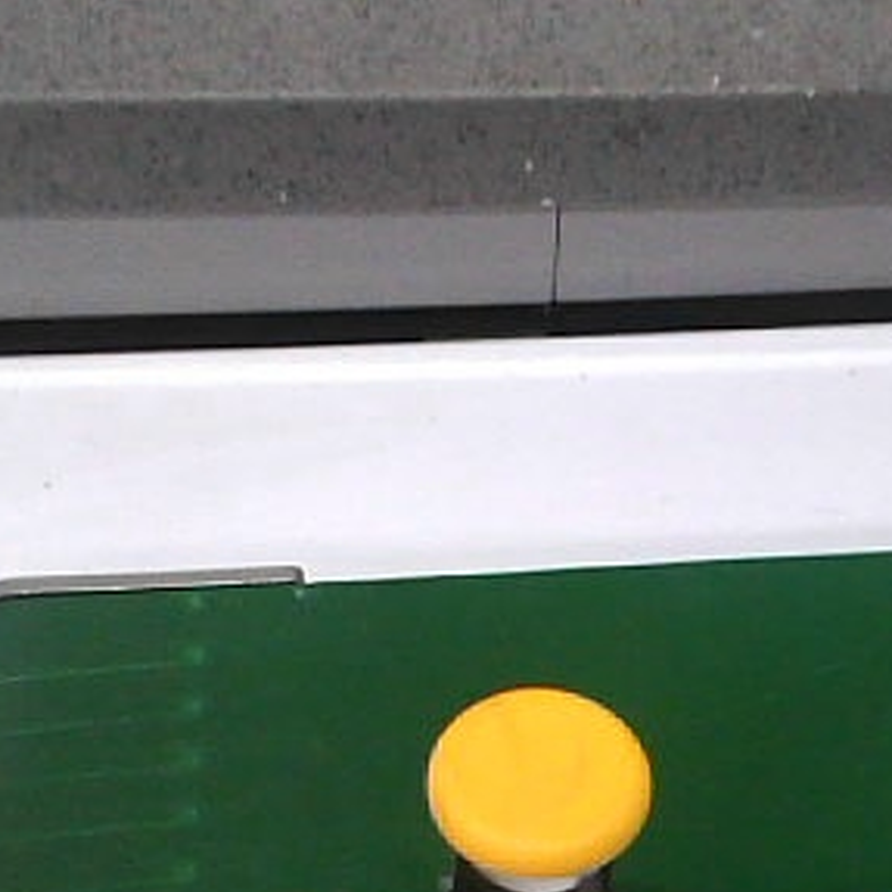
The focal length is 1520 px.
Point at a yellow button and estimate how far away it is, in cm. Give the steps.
Location: (536, 772)
Opposite edges: (427, 783), (651, 783)
Size in pixels = 651 − 427 = 224 px
Actual size ≈ 3.9 cm
Distance = focal length × actual size ÷ size in pixels = 1520 × 3.9 ÷ 224 = 26.5 cm
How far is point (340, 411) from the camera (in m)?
0.514
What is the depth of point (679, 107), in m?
0.471
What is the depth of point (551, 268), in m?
0.526
